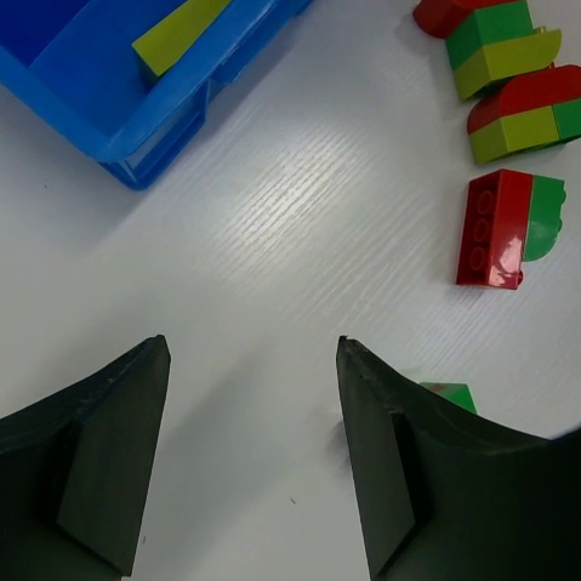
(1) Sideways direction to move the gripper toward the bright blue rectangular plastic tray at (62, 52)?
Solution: left
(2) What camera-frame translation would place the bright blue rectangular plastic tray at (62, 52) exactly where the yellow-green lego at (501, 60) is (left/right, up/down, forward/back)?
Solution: right by 23.4 cm, down by 0.3 cm, forward by 0.2 cm
